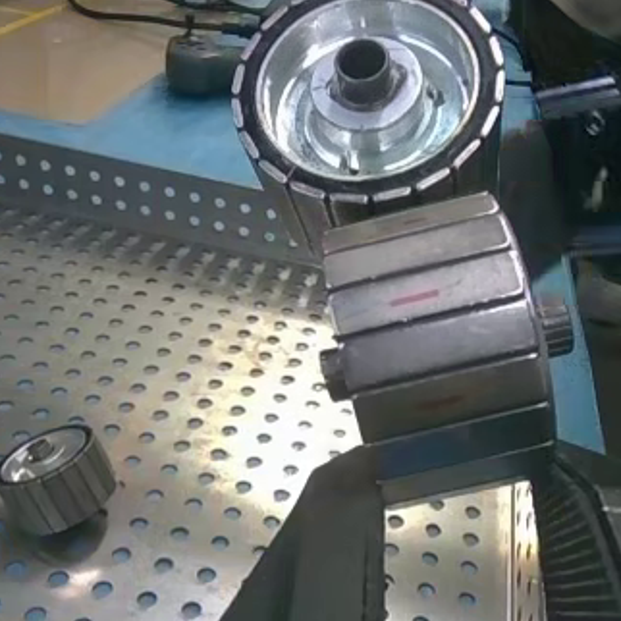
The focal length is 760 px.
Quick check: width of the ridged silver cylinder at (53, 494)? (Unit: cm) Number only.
3.3
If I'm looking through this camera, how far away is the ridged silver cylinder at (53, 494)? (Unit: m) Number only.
0.230
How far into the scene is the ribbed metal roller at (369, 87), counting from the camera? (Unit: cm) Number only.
13.4
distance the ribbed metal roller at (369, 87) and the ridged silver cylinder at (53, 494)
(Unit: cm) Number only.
16.0
